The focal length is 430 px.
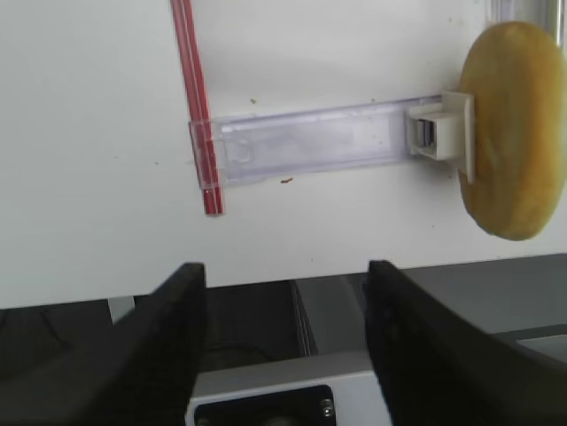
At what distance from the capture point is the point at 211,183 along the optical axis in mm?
253

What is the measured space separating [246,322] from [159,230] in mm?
102

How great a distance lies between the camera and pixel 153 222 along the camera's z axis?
25.9 cm

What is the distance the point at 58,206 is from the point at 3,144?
0.044m

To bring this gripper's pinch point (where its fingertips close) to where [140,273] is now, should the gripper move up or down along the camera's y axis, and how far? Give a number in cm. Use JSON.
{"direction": "down", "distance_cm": 2.2}

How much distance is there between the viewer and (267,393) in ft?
0.846

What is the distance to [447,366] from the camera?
6.8cm

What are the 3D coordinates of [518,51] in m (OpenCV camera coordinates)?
(0.088, -0.053, 0.164)

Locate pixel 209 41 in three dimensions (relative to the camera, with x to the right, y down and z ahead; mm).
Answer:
(-40, -80, 232)

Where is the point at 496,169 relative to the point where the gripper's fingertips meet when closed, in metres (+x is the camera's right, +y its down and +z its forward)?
(0.086, -0.037, 0.059)

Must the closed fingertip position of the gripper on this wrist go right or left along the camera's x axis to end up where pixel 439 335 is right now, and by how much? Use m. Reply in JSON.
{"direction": "right", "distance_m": 0.027}

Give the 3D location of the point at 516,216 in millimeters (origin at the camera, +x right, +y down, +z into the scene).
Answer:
(89, 9, 169)

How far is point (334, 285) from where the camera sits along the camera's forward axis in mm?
288

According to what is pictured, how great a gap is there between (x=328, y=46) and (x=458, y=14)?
70 millimetres

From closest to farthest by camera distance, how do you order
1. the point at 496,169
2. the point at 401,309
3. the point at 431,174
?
the point at 401,309 < the point at 496,169 < the point at 431,174

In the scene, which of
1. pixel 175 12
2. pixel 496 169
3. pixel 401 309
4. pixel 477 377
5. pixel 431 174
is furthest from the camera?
pixel 431 174

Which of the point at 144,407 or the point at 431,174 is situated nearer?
the point at 144,407

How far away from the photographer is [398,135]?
0.814 ft

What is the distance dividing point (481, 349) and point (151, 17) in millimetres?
220

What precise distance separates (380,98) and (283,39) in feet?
0.203

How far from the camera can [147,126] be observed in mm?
244

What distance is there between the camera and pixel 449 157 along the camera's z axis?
0.677ft

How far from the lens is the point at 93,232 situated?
260 mm

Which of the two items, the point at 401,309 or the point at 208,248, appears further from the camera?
the point at 208,248

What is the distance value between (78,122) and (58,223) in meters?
0.062

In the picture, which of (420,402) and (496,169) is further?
(496,169)

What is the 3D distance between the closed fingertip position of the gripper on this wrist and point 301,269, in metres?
0.150
